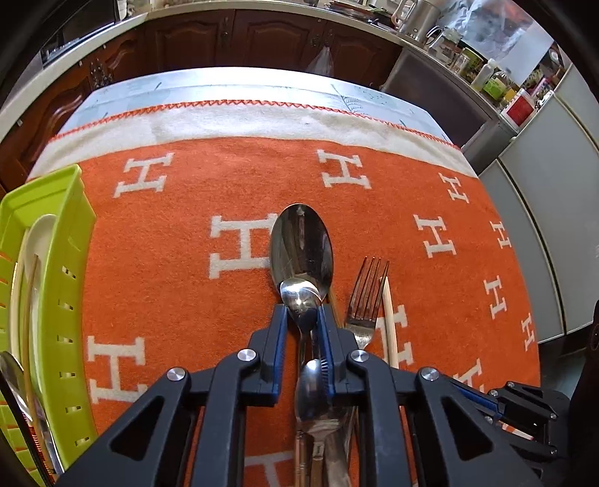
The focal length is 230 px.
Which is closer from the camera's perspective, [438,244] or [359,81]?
[438,244]

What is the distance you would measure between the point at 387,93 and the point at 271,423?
120.4 centimetres

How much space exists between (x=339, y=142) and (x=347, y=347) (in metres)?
0.203

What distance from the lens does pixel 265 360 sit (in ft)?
0.248

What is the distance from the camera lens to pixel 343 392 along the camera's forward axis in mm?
65

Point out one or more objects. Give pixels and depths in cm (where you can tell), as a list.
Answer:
- large spoon (302,240): 13.1 cm
- wooden chopstick (389,322): 14.3 cm
- grey appliance (543,187)
- white ladle (36,240)
- green utensil tray (63,285)
- fork (366,297): 14.7 cm

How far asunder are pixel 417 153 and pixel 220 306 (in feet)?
0.951

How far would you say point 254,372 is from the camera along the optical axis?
0.239 feet

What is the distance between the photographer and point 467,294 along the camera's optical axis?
0.176 metres

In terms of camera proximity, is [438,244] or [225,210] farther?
[438,244]

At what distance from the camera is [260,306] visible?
13.2cm

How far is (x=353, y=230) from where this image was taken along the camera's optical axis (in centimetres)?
17.1

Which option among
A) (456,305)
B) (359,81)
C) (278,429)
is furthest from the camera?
(359,81)

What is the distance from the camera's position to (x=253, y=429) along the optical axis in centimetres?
10.0

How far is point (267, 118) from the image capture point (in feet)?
0.681

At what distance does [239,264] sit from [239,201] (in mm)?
48

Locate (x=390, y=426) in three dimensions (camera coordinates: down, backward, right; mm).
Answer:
(45, -44, 24)

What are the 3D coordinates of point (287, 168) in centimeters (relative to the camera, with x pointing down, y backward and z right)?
(-7.1, -18.2, -0.9)
